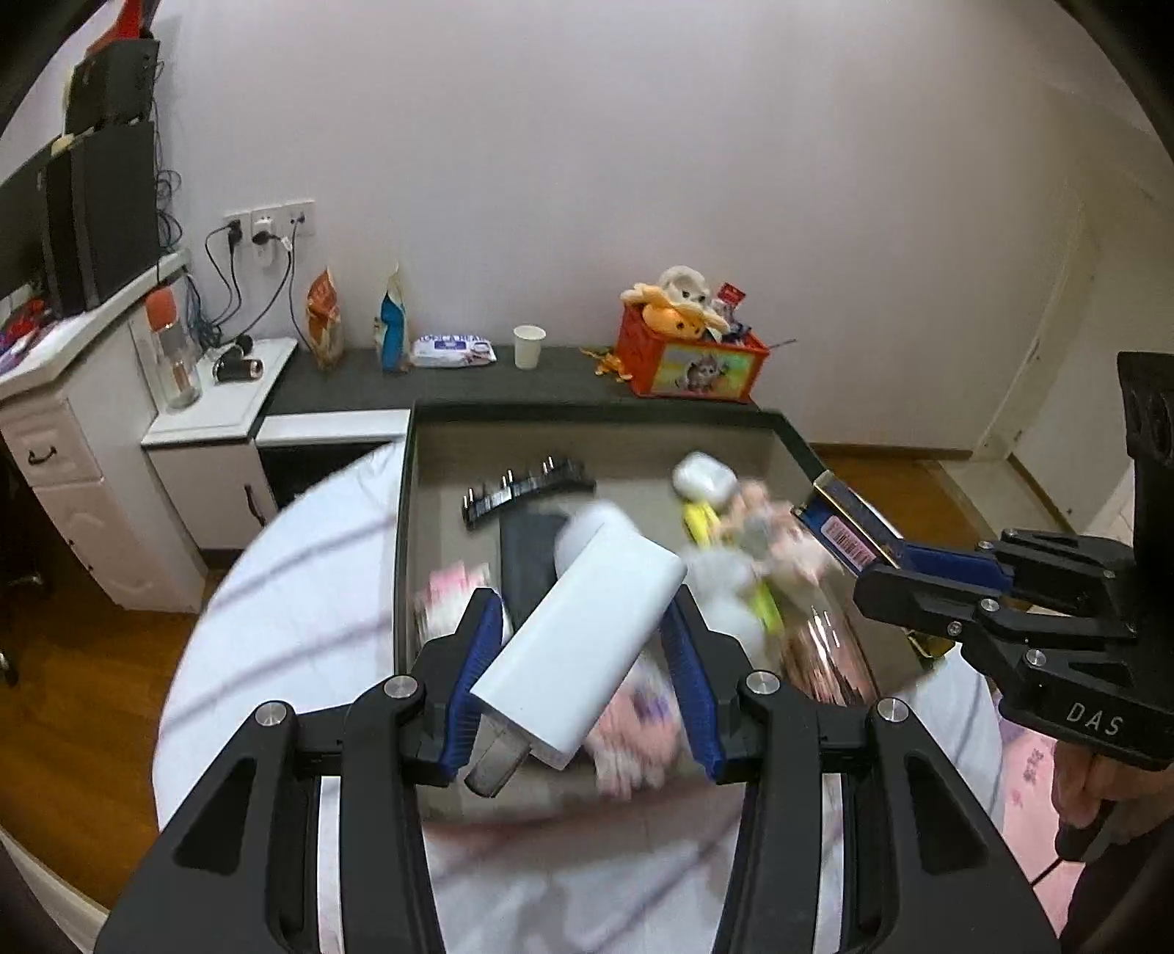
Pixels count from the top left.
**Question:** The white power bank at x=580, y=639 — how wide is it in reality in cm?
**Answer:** 2.2 centimeters.

